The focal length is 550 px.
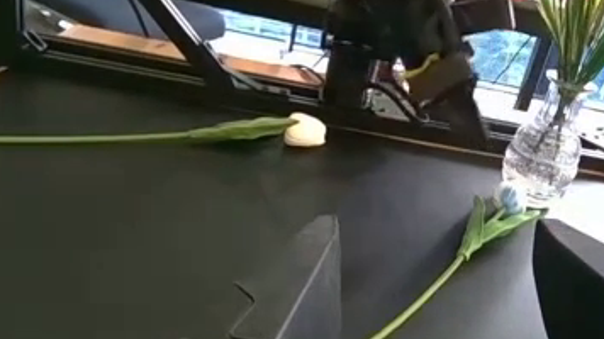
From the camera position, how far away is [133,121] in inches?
22.08

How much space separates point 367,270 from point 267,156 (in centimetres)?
17.7

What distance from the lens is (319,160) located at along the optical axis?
556mm

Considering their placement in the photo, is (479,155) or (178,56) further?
(178,56)

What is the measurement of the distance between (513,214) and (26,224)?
387 millimetres

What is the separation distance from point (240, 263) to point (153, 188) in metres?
0.111

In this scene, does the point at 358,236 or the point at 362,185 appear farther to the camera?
the point at 362,185

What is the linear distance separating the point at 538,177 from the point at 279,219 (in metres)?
0.258

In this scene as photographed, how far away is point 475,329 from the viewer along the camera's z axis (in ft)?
1.199

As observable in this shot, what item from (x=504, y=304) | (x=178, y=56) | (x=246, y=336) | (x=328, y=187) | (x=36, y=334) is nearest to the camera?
(x=246, y=336)

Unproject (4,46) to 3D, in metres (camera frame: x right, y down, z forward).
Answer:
(-0.293, -0.125, 0.615)

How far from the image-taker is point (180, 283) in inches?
14.53

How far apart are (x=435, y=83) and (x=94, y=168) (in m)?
0.278

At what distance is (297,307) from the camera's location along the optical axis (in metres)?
0.071

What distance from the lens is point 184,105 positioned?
2.008 feet

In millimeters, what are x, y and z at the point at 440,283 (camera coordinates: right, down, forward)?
(103, 85, 404)

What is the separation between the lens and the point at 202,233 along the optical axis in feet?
1.377

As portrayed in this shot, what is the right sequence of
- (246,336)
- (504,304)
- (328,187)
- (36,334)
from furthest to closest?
1. (328,187)
2. (504,304)
3. (36,334)
4. (246,336)

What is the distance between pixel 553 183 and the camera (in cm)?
50.9

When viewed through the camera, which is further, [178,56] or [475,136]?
[178,56]

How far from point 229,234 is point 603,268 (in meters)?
0.362

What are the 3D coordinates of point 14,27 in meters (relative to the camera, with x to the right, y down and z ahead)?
(-0.282, -0.143, 0.609)

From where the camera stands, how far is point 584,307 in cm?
7.9
